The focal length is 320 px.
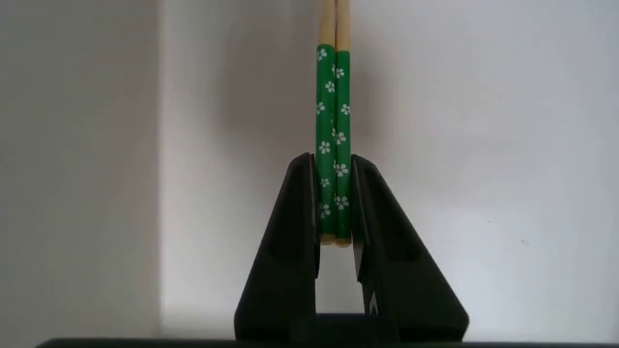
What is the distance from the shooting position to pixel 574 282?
20.0cm

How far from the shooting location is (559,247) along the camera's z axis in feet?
0.649

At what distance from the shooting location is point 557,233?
19.7 cm
